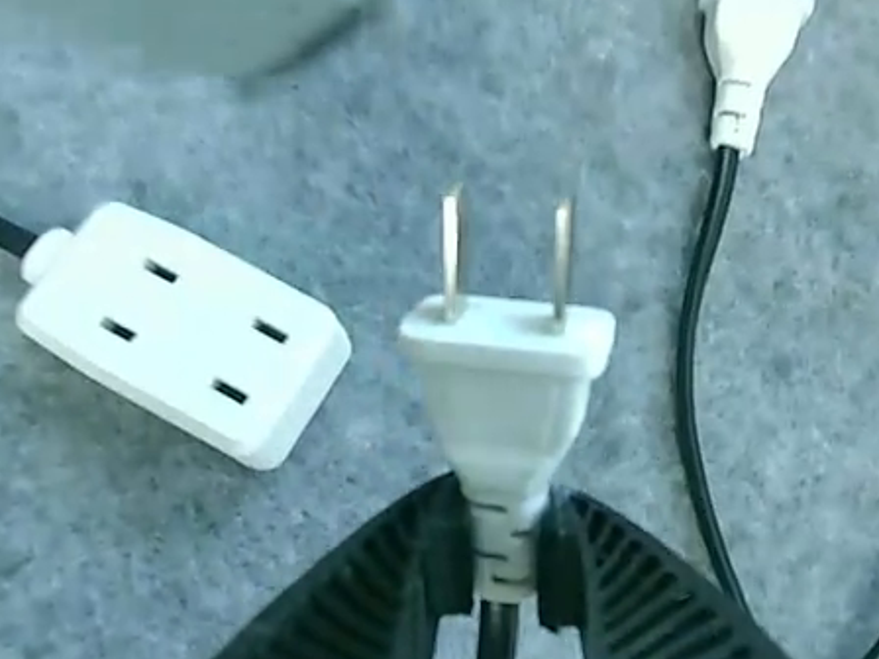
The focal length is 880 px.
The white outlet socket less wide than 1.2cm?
Nope
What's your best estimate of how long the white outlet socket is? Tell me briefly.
Around 5.7cm, longest side.
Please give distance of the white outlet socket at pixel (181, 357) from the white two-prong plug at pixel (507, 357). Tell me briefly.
Just about 7.7cm.
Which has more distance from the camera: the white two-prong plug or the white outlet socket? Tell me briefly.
The white outlet socket, I'd say.
